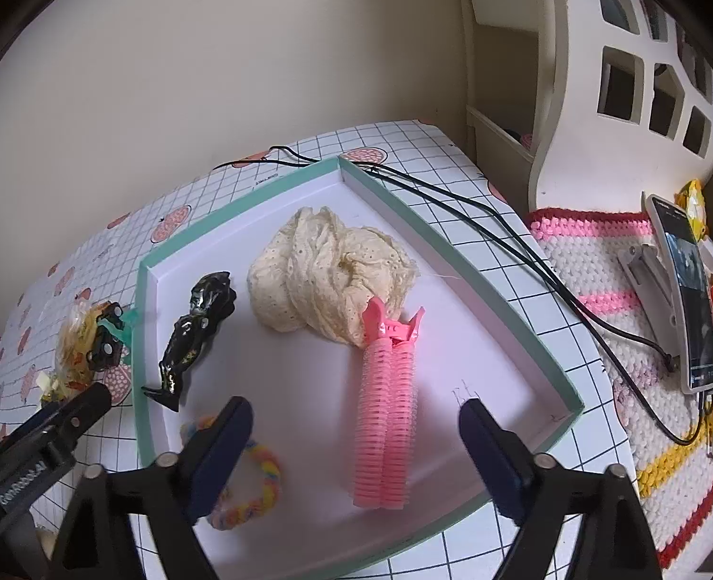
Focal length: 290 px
Do you think the surface at x=378, y=538 or the surface at x=513, y=373 is closer to the camera? Answer in a sentence.
Answer: The surface at x=378, y=538 is nearer the lens.
Do you think the surface at x=337, y=281 or the surface at x=284, y=144 is closer to the camera? Answer in a sentence.
Answer: The surface at x=337, y=281 is nearer the lens.
Do you think the surface at x=361, y=119 or the surface at x=425, y=283 is closer to the camera? Answer in a sentence.
Answer: The surface at x=425, y=283 is nearer the lens.
Give me the range from the camera to the surface at x=462, y=396. Tell me briefly.
Answer: Close to 0.147 m.
Based on this photo, what's the distance between the surface at x=462, y=396 and the surface at x=337, y=281? Tell me briefly.
Answer: Roughly 0.094 m in a straight line.
